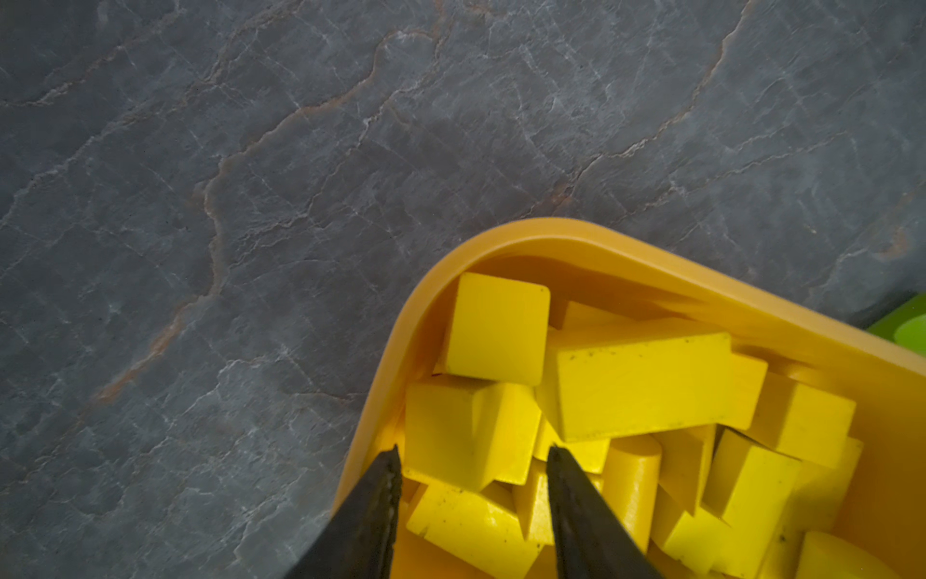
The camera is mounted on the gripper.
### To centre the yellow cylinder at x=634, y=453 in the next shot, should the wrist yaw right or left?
Right

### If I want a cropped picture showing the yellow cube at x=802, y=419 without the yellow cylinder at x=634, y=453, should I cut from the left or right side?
Left

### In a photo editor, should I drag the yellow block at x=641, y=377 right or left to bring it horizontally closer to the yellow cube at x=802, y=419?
Right

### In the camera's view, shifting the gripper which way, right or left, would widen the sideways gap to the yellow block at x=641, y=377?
Left

